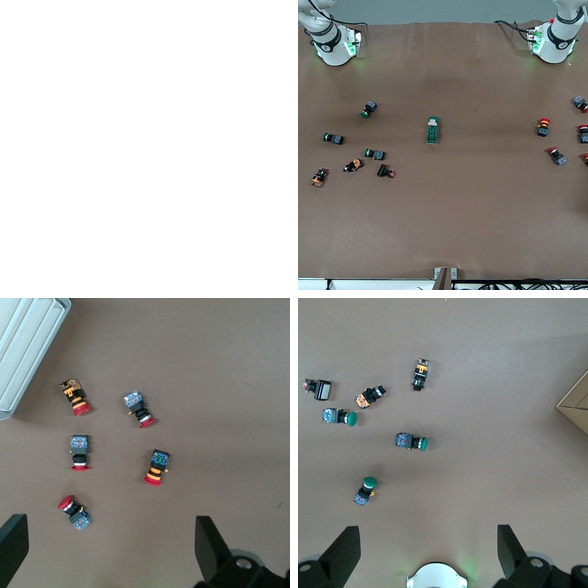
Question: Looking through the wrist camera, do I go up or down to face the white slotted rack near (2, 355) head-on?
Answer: up

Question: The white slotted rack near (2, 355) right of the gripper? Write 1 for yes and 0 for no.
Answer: 0

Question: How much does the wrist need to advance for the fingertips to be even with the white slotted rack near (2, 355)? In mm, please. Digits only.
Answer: 311

